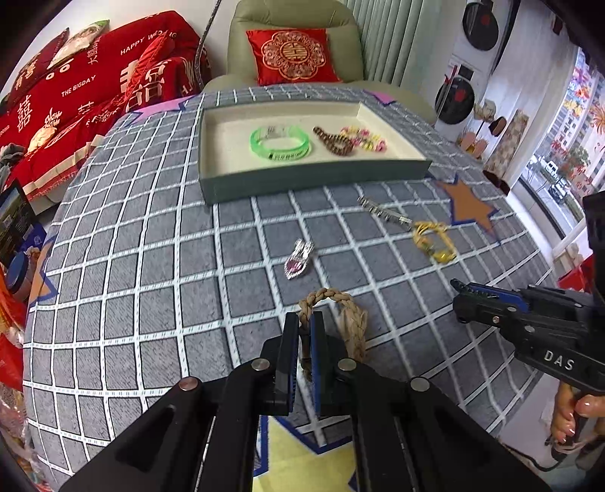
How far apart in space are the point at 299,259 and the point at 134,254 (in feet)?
0.515

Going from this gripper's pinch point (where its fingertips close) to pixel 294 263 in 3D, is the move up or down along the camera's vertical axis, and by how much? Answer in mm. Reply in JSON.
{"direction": "up", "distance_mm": 31}

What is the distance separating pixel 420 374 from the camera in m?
0.148

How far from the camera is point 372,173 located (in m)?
0.253

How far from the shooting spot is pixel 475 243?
9.27 inches

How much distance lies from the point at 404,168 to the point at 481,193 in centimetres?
19.1

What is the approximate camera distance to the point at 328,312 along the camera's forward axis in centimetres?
17.1

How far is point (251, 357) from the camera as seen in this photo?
14.7 cm

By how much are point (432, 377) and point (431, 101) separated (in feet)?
5.356

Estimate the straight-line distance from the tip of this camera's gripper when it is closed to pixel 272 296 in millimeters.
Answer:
50

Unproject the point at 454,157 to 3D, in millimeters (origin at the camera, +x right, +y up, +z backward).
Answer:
(307, 209, -374)

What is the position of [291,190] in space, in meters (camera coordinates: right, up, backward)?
(-0.015, 0.072, -0.240)

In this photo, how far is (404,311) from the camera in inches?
6.97

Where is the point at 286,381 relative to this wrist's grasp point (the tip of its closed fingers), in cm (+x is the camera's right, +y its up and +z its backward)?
(-0.6, -0.5, 6.2)

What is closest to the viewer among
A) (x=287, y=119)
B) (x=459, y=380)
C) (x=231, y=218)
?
(x=459, y=380)

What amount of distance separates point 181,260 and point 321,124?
1.014ft

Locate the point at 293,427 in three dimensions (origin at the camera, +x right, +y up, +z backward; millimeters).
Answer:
(-8, -109, -122)

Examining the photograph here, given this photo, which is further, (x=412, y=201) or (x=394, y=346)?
(x=412, y=201)

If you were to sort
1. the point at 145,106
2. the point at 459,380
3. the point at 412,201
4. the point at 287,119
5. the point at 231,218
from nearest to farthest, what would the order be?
the point at 459,380 < the point at 231,218 < the point at 412,201 < the point at 287,119 < the point at 145,106

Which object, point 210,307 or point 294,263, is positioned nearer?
point 210,307

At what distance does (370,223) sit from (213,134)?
0.264 metres

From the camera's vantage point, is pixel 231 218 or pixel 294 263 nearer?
pixel 294 263

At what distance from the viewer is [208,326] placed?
6.05 inches

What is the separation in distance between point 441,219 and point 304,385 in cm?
24.1

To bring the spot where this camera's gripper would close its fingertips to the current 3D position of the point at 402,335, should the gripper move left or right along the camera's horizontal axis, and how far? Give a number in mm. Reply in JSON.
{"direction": "right", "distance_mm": 76}

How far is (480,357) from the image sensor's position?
156 millimetres

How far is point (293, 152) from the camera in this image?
26.2 cm
